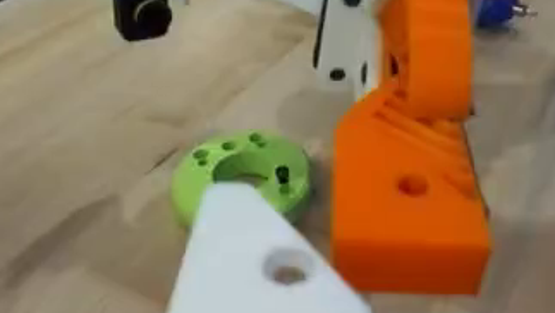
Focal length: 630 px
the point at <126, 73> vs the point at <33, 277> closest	The point at <33, 277>.
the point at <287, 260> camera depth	0.137 meters.
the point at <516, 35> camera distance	0.552 meters.
